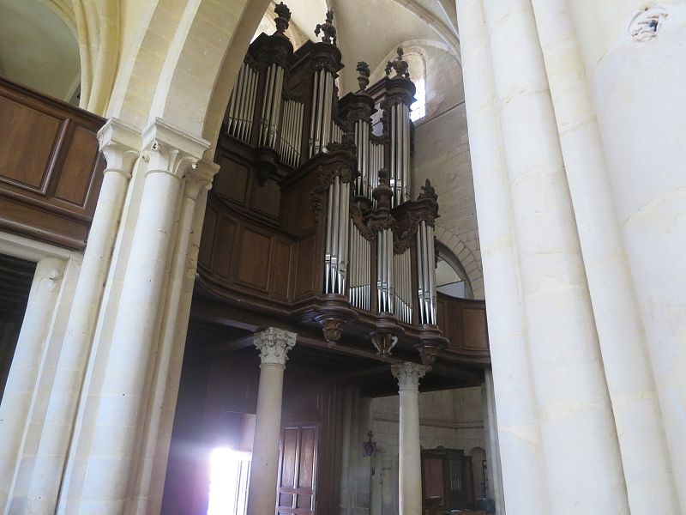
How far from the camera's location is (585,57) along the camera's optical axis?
50.9 inches

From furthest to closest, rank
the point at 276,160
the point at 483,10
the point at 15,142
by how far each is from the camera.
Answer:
1. the point at 276,160
2. the point at 15,142
3. the point at 483,10

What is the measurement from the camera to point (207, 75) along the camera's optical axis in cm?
443

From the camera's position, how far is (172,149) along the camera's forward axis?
3992 mm

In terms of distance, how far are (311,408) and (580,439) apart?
827cm

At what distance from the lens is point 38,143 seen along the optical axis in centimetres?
393

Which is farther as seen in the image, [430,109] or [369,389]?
[430,109]

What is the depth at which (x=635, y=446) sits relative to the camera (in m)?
1.05

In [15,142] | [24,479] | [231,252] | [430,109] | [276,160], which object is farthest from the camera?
[430,109]

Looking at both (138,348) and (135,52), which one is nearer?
(138,348)

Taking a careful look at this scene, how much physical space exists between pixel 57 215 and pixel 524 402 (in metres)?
3.72

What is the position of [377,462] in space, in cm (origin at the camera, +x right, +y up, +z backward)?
(69, -406, -988)

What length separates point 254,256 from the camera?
5.86 m

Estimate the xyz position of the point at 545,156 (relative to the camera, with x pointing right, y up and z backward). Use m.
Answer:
(0.59, 0.29, -1.44)

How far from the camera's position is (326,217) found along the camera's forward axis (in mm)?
6227

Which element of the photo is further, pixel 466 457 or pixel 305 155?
pixel 466 457

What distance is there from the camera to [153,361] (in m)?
3.60

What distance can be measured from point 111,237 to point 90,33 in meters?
2.71

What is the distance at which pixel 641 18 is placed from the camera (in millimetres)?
1124

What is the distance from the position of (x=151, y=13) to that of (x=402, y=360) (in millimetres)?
5701

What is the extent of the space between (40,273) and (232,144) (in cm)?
374

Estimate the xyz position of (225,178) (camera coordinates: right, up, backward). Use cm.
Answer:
(-162, 108, -685)

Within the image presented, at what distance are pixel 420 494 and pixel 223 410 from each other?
323 centimetres
